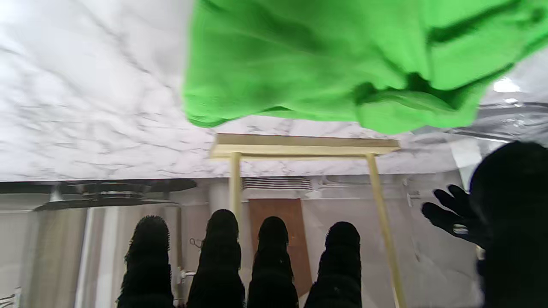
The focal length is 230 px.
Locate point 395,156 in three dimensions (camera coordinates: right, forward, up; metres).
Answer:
(0.310, 0.563, 0.002)

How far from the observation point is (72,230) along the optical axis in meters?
0.445

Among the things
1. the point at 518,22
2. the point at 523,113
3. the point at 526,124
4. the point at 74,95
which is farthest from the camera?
the point at 526,124

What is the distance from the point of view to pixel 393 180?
89.8cm

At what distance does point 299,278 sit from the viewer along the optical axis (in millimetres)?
585

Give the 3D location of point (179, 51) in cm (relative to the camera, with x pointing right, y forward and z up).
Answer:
(-6.0, 15.9, 7.3)

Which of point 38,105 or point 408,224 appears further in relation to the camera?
point 408,224

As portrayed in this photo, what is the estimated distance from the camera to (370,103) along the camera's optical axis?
215mm

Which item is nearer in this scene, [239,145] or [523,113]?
[239,145]

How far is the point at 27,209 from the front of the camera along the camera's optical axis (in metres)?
0.415

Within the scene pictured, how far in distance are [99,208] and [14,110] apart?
33.1cm

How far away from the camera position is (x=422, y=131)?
0.392 meters

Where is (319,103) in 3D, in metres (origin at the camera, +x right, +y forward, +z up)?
(0.051, 0.229, 0.053)

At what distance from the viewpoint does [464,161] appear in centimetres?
75.9

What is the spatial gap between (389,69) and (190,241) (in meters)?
0.487

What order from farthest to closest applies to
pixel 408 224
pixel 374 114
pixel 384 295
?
1. pixel 408 224
2. pixel 384 295
3. pixel 374 114

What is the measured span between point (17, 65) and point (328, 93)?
23.4 centimetres

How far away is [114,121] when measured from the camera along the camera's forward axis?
241 millimetres

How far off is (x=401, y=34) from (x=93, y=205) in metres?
0.571

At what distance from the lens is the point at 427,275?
85.4 centimetres

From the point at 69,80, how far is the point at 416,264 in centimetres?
104.7

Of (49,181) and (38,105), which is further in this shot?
(49,181)

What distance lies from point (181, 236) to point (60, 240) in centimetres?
21.6
